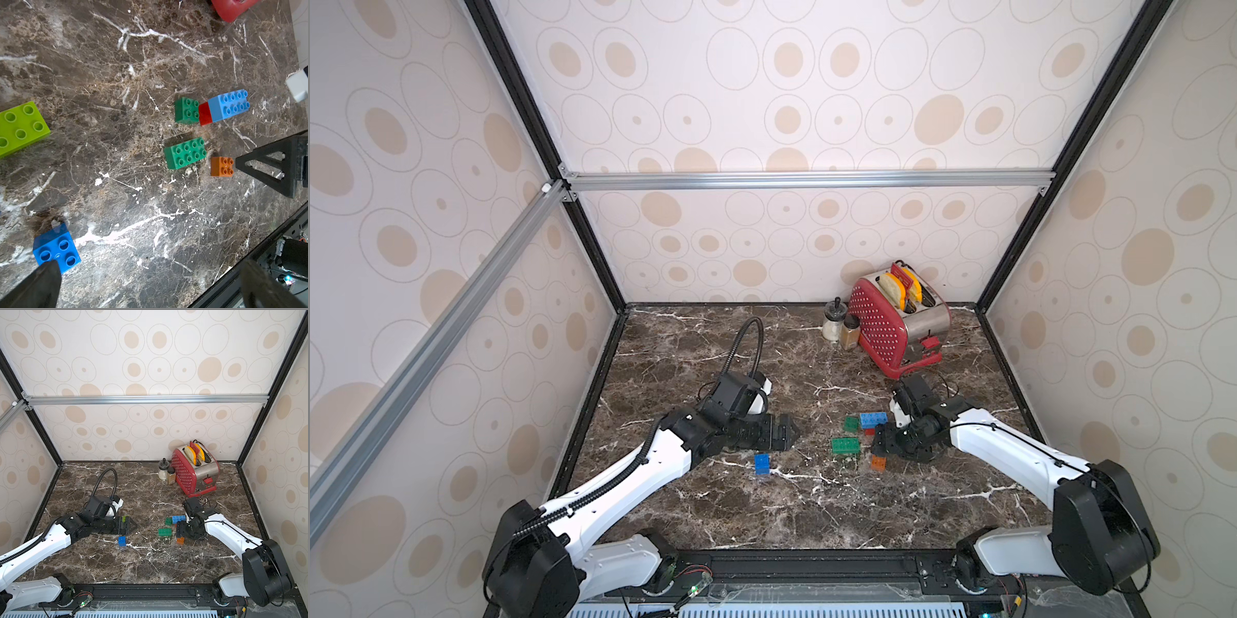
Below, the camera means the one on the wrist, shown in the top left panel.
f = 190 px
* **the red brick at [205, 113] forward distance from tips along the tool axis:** 23.7cm
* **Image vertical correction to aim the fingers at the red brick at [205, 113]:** up
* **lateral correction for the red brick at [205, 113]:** 9.2cm to the right
